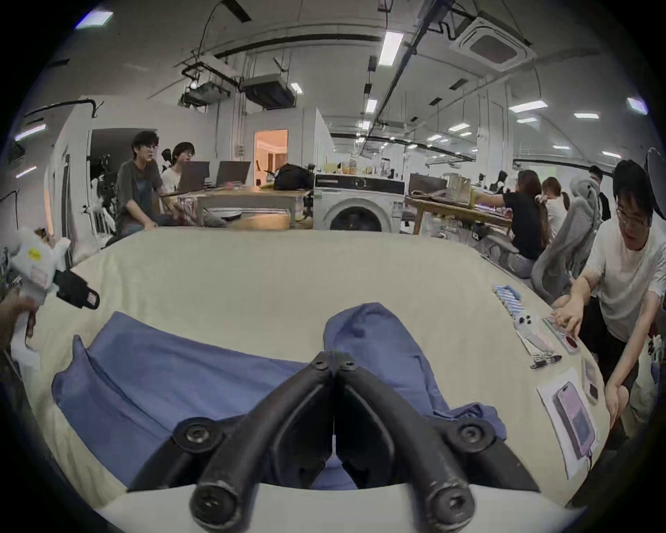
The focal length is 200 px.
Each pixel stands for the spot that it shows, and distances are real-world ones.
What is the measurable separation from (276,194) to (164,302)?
0.804 m

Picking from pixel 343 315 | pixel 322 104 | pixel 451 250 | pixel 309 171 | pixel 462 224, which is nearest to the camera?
pixel 343 315

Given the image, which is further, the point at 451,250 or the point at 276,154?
the point at 276,154

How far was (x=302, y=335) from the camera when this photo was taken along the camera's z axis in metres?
0.310

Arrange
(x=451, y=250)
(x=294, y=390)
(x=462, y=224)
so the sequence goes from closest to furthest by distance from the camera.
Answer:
(x=294, y=390), (x=451, y=250), (x=462, y=224)

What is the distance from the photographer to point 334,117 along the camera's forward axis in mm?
6109

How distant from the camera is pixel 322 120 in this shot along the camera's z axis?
544.0 cm

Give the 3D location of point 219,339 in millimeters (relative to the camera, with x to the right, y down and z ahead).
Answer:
(-187, 120, 277)

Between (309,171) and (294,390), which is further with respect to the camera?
(309,171)

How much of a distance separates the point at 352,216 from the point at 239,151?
227.58 inches

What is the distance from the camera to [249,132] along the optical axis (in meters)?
4.863

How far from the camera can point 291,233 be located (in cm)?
87.3

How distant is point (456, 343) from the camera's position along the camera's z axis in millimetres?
293

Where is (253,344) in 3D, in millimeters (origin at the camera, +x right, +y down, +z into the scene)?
(-125, 122, 280)

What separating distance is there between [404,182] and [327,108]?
7.184 meters

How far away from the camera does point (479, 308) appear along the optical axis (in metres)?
0.388

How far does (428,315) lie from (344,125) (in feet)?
26.634

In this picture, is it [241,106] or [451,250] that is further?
[241,106]

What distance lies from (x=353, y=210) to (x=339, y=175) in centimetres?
24.1

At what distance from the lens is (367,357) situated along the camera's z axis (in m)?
0.250

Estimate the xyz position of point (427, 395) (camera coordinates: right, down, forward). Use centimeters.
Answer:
(11.9, 16.2, 19.6)

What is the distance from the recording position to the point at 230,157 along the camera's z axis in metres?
4.721

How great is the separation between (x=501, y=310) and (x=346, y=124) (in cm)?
810.5
